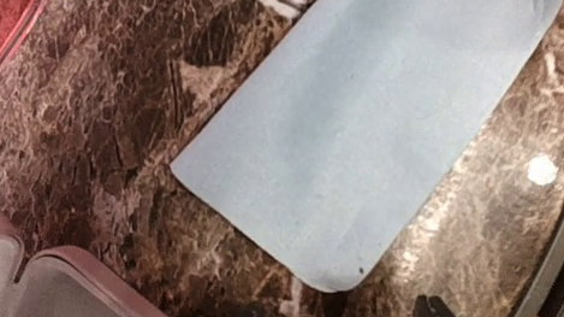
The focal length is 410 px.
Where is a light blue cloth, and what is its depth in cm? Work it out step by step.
Pixel: (337, 139)
Edges: (305, 13), (461, 152)
Span in the image = sqrt((461 - 305)^2 + (152 - 13)^2) = 209 px
True span: about 6.5 cm
Depth = focal length * true span / span in the image = 410 * 6.5 / 209 = 12.8 cm
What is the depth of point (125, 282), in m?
0.108
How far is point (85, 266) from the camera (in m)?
0.100
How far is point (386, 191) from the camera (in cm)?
12.1
